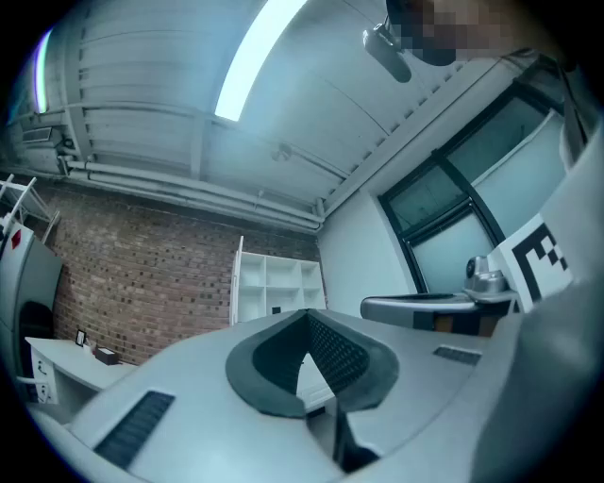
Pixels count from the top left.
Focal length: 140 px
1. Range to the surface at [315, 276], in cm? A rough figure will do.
approx. 175 centimeters
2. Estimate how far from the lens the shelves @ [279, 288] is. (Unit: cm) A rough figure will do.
approx. 141 centimeters
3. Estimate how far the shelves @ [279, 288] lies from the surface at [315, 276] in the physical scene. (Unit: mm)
approx. 524 millimeters
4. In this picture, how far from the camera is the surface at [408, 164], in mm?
approx. 1380 millimeters
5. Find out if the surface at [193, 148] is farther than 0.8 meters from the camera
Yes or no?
yes
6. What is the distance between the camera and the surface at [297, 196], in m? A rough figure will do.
approx. 2.14 meters
